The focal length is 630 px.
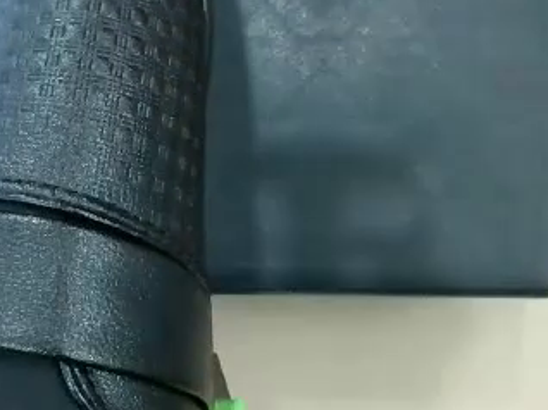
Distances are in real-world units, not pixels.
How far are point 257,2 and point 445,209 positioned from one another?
0.384 feet

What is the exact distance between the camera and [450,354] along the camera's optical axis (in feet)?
1.066

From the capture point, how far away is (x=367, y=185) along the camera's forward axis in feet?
0.860

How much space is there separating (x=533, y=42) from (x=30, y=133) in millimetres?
226

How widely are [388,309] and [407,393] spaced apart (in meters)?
0.047

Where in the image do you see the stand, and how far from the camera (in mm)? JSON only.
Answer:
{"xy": [381, 105], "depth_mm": 258}

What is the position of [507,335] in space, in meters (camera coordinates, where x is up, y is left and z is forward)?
(-0.068, -0.130, 0.324)

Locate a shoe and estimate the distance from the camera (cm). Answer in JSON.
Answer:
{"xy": [54, 155], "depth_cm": 9.4}

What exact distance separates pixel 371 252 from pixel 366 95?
6.6 cm

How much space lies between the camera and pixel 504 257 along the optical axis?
26.2 centimetres

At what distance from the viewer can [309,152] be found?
26.2 cm

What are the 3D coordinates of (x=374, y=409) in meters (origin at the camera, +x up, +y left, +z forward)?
(-0.109, -0.056, 0.324)

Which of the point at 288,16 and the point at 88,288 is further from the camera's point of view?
the point at 288,16

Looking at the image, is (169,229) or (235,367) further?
(235,367)

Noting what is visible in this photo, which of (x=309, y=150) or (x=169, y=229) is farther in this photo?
(x=309, y=150)

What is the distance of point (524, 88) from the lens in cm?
25.4

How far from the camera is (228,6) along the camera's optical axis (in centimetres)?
25.7

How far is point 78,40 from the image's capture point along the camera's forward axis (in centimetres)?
10.1

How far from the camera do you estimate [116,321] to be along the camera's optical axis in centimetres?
9.0
